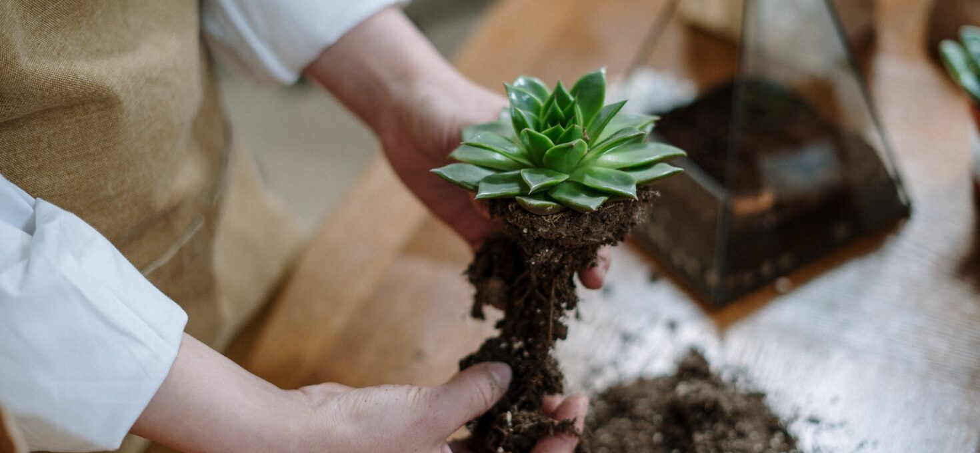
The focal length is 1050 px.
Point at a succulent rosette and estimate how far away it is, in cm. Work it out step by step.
Pixel: (560, 150)
Endpoints: (433, 171), (683, 152)
Apparent size = sqrt((683 - 433)**2 + (171 - 152)**2) = 251 px
Actual size ~ 12.0 cm
Distance = focal length * actual size / apparent size = 1050 * 12.0 / 251 = 50.2 cm
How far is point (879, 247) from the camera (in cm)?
66.3
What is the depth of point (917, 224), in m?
0.67
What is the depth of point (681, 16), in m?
0.71
